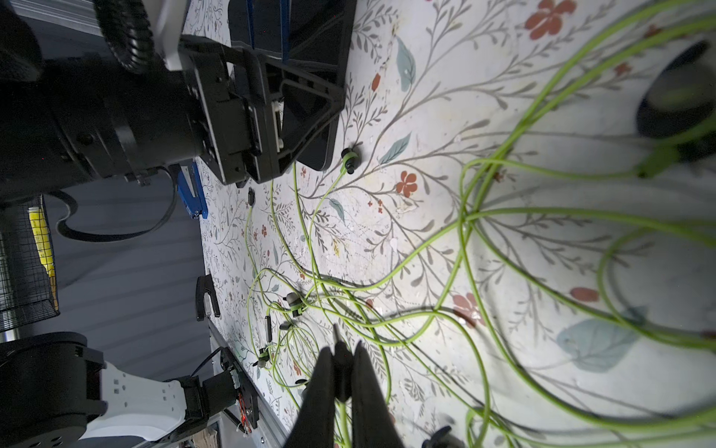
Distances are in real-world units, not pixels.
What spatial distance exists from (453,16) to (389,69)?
0.04 meters

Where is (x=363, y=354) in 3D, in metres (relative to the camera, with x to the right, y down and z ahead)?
(0.006, 0.043, 0.087)

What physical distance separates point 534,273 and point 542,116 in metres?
0.06

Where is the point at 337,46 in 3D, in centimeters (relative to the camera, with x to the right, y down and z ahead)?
(-0.7, -11.9, 18.5)

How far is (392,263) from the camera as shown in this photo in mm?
174

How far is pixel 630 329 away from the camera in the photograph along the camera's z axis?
0.09 meters

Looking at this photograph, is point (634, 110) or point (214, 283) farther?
point (214, 283)

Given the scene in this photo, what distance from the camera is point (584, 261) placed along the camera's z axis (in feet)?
0.32

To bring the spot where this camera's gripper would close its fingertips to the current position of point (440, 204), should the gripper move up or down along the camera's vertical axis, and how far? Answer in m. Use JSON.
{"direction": "up", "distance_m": 0.059}

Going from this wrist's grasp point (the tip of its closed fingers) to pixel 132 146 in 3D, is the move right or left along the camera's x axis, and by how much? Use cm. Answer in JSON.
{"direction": "left", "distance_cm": 11.4}

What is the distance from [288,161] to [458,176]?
0.346ft

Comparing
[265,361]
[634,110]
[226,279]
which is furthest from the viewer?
[226,279]

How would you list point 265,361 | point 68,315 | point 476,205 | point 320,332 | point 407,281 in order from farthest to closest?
point 68,315 → point 265,361 → point 320,332 → point 407,281 → point 476,205

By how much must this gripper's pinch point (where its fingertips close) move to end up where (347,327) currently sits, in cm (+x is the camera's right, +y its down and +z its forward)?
(0.0, 3.8, 12.6)

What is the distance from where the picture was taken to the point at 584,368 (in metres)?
0.10

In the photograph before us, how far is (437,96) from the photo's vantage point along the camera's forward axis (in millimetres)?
137

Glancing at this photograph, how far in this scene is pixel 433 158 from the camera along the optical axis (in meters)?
0.14

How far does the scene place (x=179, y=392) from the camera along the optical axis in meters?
0.43

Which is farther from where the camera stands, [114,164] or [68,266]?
[68,266]

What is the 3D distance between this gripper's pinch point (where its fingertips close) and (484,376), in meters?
0.08

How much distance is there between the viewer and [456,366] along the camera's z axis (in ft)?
0.47

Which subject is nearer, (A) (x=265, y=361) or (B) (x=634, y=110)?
(B) (x=634, y=110)

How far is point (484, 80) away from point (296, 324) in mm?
281

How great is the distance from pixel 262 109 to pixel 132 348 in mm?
803

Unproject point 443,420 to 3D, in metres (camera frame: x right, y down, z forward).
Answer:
(0.060, 0.115, 0.154)

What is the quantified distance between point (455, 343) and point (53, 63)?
0.25 m

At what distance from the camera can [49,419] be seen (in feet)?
0.74
